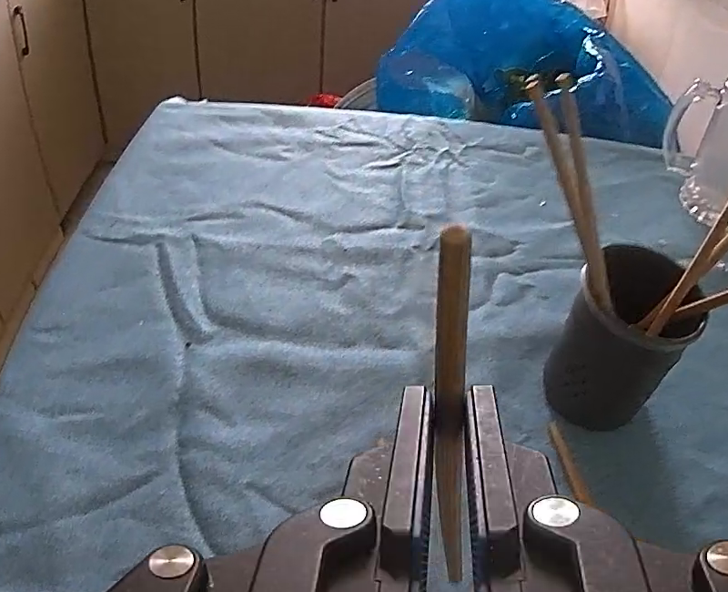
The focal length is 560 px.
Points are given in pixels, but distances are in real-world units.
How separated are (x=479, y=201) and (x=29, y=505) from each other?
44.0 cm

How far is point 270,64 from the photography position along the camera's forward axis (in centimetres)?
147.9

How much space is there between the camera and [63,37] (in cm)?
126.5

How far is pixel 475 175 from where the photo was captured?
53.5 centimetres

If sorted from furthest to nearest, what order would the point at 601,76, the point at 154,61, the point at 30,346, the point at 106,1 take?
the point at 154,61, the point at 106,1, the point at 601,76, the point at 30,346

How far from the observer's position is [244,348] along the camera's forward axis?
378mm

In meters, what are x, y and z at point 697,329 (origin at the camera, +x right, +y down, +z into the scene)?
(0.187, 0.022, 0.277)

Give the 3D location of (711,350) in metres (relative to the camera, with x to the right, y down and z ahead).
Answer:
(0.280, 0.049, 0.392)

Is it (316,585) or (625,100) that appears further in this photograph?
(625,100)

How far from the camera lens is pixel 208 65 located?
1.49m

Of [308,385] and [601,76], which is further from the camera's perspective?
[601,76]

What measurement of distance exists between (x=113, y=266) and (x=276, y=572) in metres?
0.40

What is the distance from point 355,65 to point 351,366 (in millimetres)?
1297

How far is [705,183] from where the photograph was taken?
498 mm

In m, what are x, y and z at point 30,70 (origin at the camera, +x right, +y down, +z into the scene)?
(-0.863, -0.534, 1.145)

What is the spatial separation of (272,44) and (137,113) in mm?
507

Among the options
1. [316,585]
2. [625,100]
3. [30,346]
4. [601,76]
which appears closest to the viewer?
[316,585]

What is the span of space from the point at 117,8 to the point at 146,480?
1501mm

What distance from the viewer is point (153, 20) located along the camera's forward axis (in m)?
1.38

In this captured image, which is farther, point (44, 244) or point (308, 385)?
point (44, 244)

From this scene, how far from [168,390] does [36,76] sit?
1.25 metres

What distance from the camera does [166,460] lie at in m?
0.32

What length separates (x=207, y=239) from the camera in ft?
1.47
